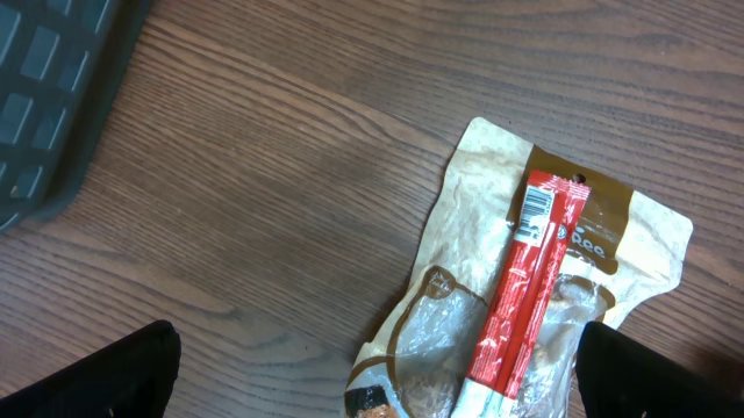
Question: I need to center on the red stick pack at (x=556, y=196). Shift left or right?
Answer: Right!

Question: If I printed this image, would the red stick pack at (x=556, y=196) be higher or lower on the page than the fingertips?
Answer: Higher.

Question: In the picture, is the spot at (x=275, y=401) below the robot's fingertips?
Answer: Yes.

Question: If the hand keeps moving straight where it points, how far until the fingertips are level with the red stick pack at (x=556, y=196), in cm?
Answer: Approx. 12.5 centimeters.

